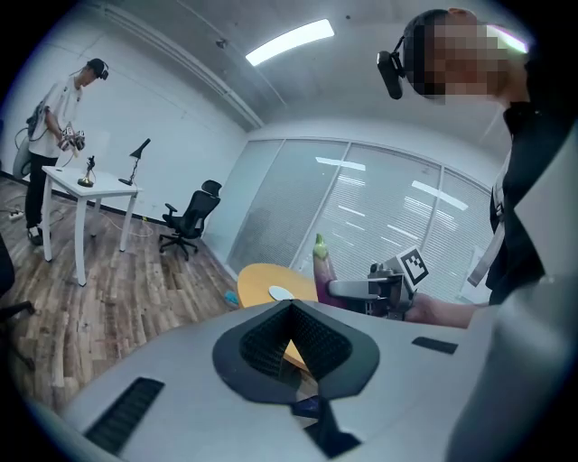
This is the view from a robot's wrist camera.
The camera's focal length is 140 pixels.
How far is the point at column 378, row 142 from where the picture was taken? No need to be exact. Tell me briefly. That's 4 ft.
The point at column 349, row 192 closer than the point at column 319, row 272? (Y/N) N.
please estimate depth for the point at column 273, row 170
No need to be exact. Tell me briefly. I'd estimate 7 ft.
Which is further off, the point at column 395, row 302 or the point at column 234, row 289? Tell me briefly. Looks like the point at column 234, row 289.
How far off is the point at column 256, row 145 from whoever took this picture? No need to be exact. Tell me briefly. The depth is 8 ft.
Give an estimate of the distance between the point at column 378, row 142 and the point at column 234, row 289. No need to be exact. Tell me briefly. The distance is about 9 ft.
